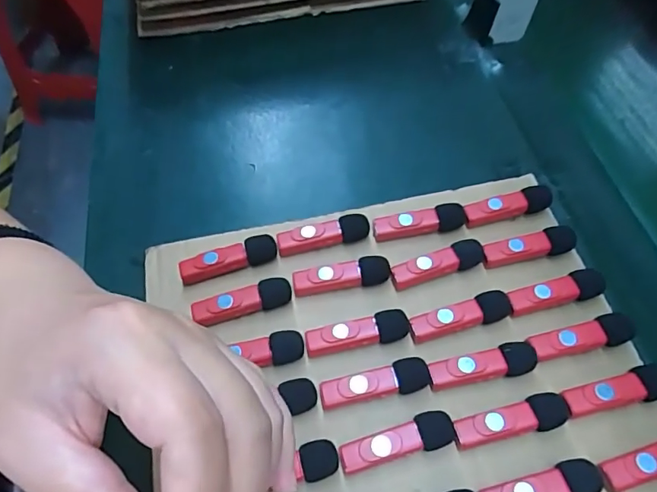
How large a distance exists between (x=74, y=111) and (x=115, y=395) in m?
1.521

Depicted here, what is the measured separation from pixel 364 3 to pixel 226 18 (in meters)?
0.142

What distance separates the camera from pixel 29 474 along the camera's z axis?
0.148 meters

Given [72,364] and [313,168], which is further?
[313,168]

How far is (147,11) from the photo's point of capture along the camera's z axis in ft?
1.506

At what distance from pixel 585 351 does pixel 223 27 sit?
436mm

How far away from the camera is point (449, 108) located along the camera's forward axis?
0.423 meters

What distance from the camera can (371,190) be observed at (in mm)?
377

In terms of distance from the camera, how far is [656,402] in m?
0.281

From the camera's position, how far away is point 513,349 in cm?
29.2

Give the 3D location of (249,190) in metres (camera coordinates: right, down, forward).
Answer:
(-0.062, -0.044, 0.381)

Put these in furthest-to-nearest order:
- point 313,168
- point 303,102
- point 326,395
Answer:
point 303,102 > point 313,168 > point 326,395

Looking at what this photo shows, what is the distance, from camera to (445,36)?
0.475 meters

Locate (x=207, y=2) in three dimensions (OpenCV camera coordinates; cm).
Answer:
(-11.7, -23.6, 46.8)

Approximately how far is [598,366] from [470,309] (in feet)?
0.275

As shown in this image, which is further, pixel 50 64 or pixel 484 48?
pixel 50 64

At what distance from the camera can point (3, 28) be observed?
1.174 meters

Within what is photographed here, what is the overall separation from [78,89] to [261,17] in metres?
1.007

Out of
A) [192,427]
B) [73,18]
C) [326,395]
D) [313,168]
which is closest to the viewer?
[192,427]

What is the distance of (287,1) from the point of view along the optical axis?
483 millimetres

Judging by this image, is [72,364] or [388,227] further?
[388,227]

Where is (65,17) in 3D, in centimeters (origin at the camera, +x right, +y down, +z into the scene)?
(-79.5, -69.1, 146.0)
